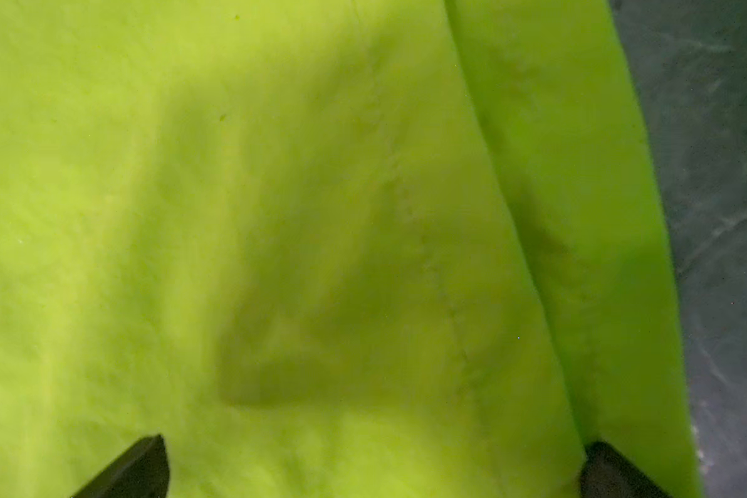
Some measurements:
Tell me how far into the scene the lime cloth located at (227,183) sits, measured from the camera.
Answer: 101 mm
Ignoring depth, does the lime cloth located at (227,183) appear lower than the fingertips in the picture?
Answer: no
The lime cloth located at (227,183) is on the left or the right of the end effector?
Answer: left
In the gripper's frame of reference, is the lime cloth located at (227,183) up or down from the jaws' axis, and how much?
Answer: up 49 mm
